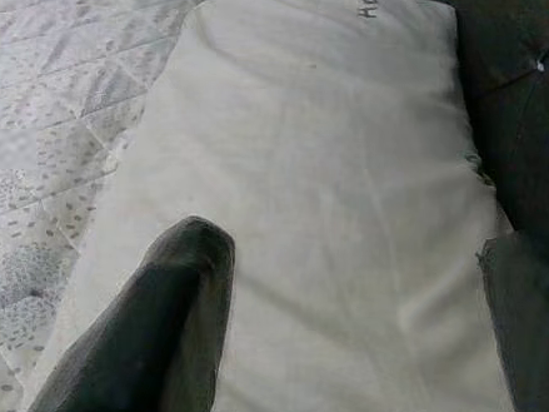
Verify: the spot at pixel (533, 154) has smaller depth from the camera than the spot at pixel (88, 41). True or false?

true

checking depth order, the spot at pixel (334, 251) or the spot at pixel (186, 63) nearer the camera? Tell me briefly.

The spot at pixel (334, 251) is the nearer one.

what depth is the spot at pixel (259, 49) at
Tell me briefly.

About 17.1 in from the camera.

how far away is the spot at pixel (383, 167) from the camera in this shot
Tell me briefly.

Looks like 13.1 in.

